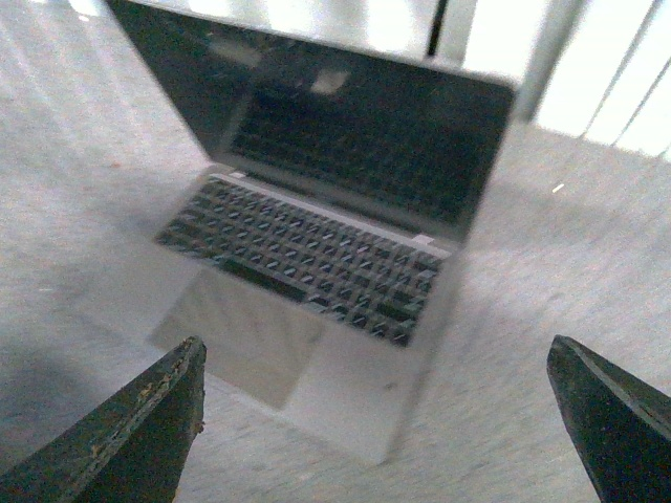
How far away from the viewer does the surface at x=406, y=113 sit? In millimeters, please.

Around 290 millimeters.

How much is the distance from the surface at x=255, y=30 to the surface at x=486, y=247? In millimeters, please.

Around 264 millimeters.

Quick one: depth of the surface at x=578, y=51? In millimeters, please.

Around 456 millimeters.

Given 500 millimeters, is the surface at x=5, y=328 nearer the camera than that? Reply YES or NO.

YES.

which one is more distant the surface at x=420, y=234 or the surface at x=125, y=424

The surface at x=420, y=234.

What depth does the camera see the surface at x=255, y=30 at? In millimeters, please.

Around 278 millimeters.

